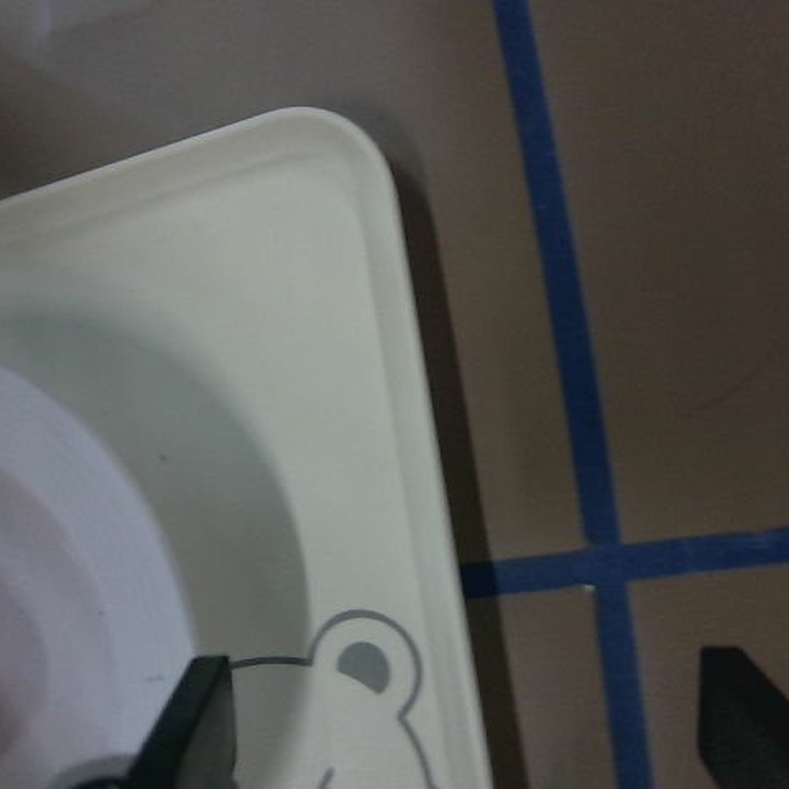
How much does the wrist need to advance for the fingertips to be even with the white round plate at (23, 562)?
0.100 metres
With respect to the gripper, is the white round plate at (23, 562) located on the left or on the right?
Left
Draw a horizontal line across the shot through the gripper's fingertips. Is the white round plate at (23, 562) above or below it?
Above
